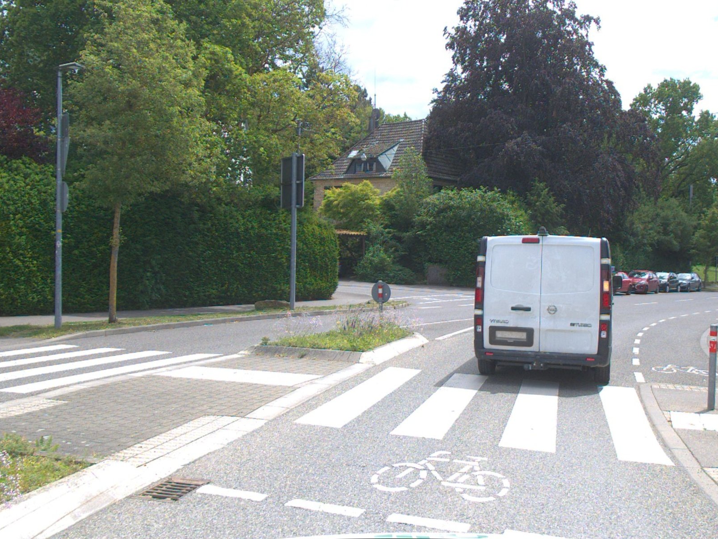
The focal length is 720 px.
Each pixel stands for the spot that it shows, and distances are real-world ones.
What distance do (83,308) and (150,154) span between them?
5.98 m

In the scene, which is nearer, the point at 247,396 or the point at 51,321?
the point at 247,396

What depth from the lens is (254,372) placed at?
32.6 feet

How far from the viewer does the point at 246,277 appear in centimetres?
2508

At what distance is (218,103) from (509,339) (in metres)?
15.0

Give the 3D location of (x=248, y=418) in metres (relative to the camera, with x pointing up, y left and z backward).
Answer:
(-1.38, 1.07, -7.11)

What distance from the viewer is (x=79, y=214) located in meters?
20.0

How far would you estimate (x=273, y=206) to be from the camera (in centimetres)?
2666

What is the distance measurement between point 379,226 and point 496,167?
902 centimetres

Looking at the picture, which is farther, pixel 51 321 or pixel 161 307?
pixel 161 307

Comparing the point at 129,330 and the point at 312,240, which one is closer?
the point at 129,330

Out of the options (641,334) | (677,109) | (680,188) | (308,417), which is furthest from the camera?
(680,188)

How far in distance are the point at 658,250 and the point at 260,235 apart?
45.9 meters

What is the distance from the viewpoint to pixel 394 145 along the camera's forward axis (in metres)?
53.8

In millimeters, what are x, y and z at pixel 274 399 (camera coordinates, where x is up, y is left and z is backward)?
(-1356, 922, -8042)

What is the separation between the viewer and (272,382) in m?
9.05

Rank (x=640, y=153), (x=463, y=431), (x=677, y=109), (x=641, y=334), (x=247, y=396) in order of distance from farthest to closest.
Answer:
(x=677, y=109) → (x=640, y=153) → (x=641, y=334) → (x=247, y=396) → (x=463, y=431)

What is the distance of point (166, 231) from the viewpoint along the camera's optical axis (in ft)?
73.1

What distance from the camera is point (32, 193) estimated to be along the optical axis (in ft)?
63.0

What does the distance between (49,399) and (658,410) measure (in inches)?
266

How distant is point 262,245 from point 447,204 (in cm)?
1969

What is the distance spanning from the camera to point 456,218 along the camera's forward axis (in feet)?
139

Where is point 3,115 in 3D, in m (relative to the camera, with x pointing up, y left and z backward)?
(3.83, 9.27, -19.36)
